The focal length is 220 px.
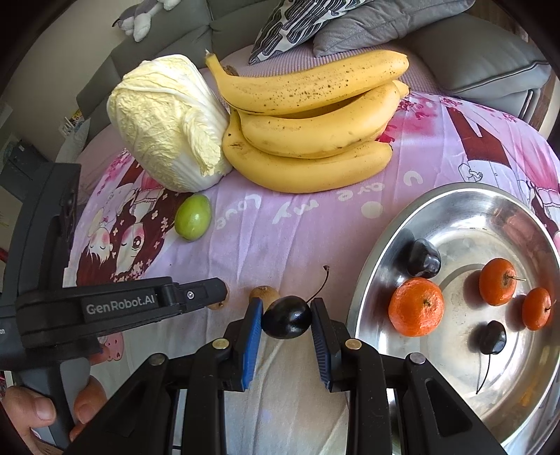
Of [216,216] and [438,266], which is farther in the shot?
[216,216]

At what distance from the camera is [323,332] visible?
0.088m

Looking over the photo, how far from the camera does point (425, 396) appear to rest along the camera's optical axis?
0.045 metres

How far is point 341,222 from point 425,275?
0.084m

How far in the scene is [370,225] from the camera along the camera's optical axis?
0.558ft

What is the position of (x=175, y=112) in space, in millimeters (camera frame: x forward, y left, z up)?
(132, 87, 108)

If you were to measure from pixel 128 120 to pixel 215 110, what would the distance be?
0.273 ft

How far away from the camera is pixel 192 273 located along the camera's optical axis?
20.7 centimetres

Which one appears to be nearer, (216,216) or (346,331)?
(346,331)

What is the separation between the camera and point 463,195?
0.410 ft

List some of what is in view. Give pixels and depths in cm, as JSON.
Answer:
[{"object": "steel bowl", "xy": [371, 291], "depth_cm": 12.8}, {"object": "dark cherry", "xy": [287, 317], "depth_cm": 10.8}]

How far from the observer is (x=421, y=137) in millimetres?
189

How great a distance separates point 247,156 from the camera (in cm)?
19.1

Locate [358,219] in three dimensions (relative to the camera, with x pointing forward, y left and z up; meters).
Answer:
(0.176, -0.064, 0.023)

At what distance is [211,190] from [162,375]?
224 millimetres

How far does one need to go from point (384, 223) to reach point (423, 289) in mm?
71

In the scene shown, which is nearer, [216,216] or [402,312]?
[402,312]

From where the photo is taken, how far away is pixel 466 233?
0.455 ft
